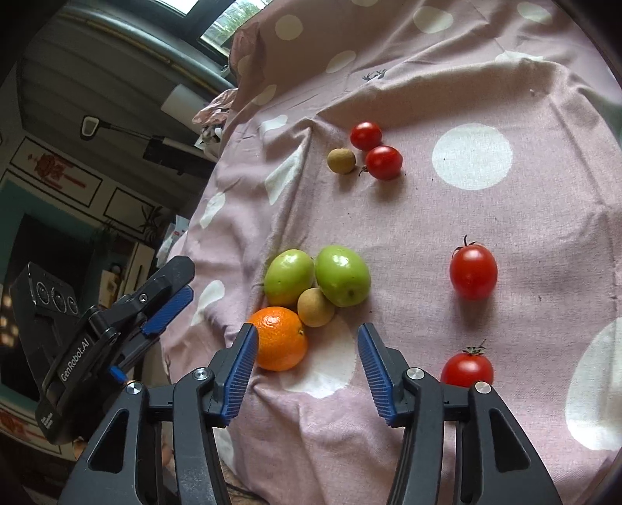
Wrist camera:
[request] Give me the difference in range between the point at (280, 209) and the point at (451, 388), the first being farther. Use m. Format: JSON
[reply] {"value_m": 0.133}
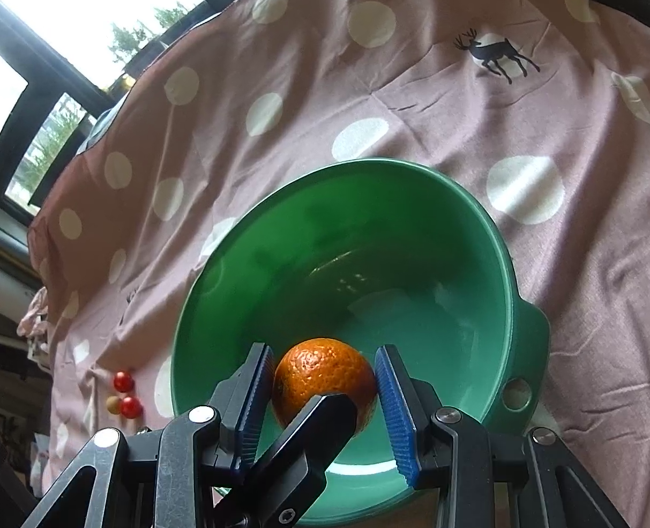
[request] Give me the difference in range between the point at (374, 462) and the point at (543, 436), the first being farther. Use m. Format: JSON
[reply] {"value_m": 0.103}
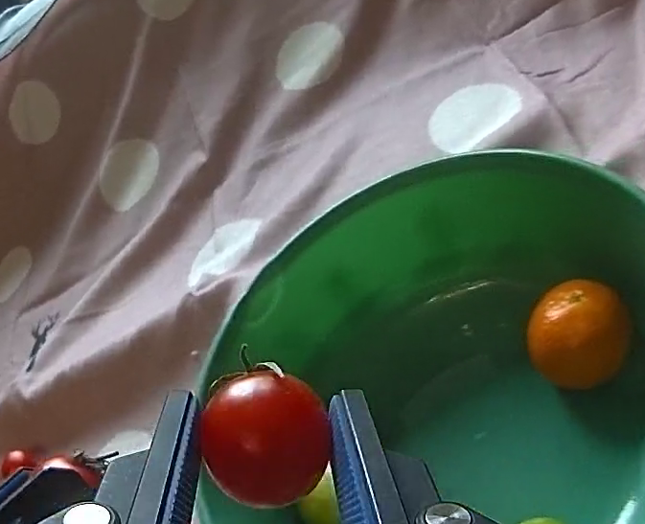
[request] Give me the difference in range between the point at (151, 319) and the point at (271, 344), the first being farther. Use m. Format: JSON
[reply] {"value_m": 0.095}
